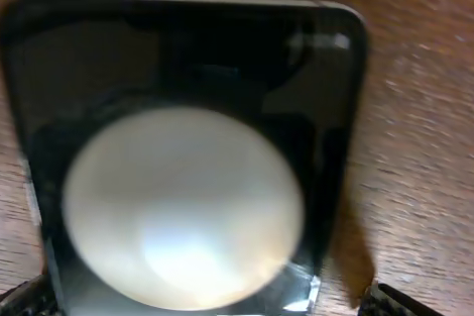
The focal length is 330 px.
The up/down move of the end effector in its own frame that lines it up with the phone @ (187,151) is 1.8 in up.
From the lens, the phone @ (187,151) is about 2.9 in away.
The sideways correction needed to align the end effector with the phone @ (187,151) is 0.2 in left.
